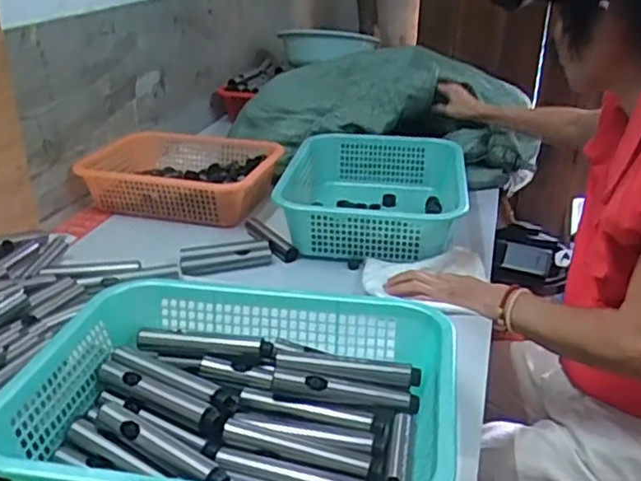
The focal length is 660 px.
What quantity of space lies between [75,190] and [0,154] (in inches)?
7.04

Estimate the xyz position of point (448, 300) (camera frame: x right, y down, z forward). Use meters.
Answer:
(0.170, 0.079, 0.877)

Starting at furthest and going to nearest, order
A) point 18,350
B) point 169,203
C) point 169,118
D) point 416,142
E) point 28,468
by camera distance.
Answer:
point 169,118 > point 416,142 > point 169,203 > point 18,350 > point 28,468

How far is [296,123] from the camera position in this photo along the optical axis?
1.335 metres

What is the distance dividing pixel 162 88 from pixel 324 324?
880 millimetres

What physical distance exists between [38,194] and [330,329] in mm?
642

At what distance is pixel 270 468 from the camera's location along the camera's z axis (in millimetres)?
589

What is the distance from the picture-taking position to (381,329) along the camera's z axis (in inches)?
27.97

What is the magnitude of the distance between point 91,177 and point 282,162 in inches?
14.67

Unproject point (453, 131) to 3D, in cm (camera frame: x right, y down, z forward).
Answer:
(27.0, -22.1, 133.3)

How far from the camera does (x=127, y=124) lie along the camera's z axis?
4.360 ft

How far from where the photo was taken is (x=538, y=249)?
1.118 metres

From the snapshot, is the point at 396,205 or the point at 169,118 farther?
the point at 169,118

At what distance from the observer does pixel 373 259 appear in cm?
100.6

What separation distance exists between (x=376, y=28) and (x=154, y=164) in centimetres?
114.0

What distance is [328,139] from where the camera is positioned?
49.40 inches

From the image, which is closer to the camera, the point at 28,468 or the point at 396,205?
the point at 28,468

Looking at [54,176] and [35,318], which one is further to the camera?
[54,176]

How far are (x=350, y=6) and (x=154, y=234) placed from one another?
4.444 feet

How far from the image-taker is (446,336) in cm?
63.9

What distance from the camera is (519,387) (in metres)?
1.008

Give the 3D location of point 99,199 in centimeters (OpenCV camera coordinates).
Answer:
(-39.3, -7.2, 117.4)

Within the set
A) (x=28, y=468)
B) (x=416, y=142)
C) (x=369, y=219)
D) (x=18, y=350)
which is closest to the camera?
(x=28, y=468)
